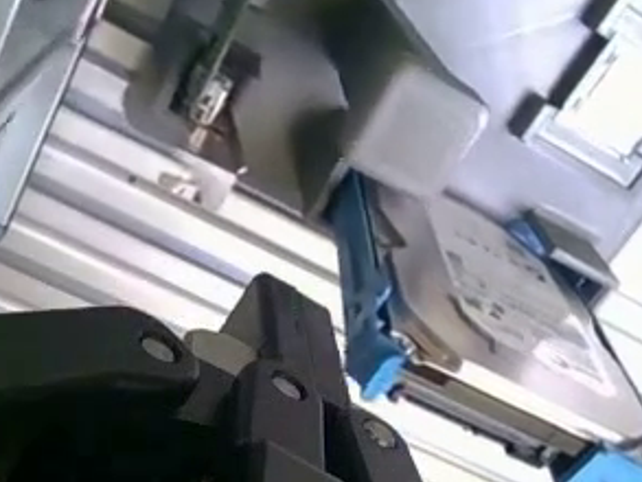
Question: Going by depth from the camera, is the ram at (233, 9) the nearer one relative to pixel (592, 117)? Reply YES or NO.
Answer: YES.

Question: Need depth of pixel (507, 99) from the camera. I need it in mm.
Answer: About 359 mm.

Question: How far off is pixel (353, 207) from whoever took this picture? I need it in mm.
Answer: About 315 mm.

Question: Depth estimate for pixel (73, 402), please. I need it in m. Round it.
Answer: About 0.09 m.

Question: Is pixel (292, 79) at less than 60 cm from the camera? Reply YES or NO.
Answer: YES.

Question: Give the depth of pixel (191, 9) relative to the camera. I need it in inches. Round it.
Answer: About 13 in.

